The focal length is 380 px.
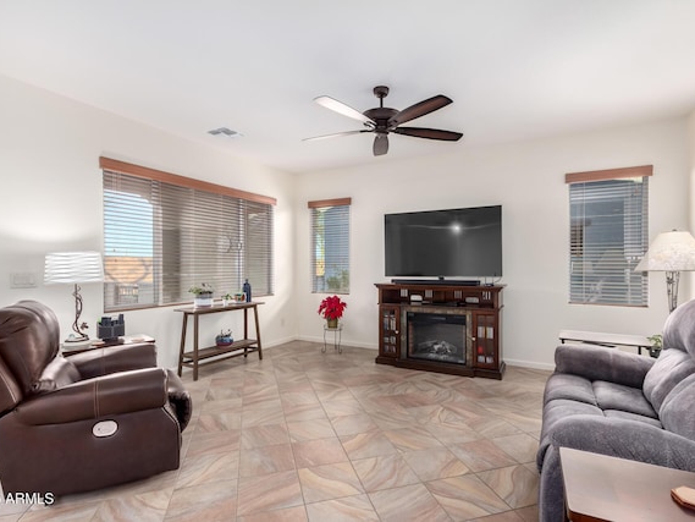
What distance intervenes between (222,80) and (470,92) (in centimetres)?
194

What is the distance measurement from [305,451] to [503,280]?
3.01 m

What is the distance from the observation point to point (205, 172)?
4.45 m

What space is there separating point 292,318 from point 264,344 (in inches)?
26.5

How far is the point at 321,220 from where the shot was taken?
5.66 meters

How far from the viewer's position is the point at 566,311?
13.2 ft

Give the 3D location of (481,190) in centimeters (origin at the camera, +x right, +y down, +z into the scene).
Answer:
(160, -84, 446)

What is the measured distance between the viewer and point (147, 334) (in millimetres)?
3828

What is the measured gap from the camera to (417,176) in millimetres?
4867

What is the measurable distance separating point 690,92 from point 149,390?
4.43 metres

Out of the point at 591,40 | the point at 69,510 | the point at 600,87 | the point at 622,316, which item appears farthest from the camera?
the point at 622,316

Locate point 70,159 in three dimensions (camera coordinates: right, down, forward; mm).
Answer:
(-2336, -856, 3263)

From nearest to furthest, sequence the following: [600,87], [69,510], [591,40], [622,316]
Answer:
1. [69,510]
2. [591,40]
3. [600,87]
4. [622,316]

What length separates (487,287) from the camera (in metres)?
3.90

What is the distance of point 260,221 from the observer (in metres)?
5.29

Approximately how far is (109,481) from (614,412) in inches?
103

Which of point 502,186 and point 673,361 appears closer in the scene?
point 673,361

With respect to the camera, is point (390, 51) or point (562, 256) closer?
point (390, 51)

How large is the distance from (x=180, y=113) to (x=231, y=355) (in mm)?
2822

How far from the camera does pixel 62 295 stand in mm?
3193

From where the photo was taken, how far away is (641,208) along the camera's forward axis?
371 cm

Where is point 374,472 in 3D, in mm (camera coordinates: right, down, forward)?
(156, 1205, 2157)

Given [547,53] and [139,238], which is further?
[139,238]
